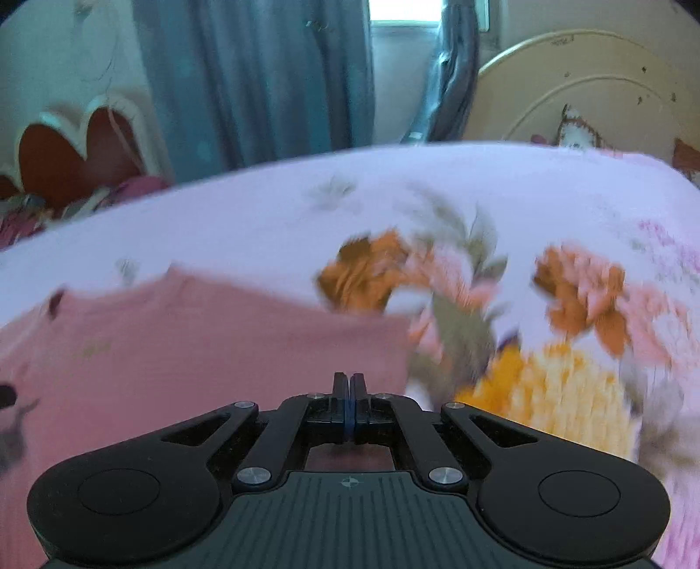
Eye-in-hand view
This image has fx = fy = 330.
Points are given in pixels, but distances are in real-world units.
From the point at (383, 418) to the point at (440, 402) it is 2.9 inches.
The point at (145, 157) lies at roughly 42.9 inches from the camera.
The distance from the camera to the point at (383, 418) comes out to 3.7 inches.
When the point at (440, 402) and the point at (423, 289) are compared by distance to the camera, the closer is the point at (440, 402).
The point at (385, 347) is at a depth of 7.1 inches.
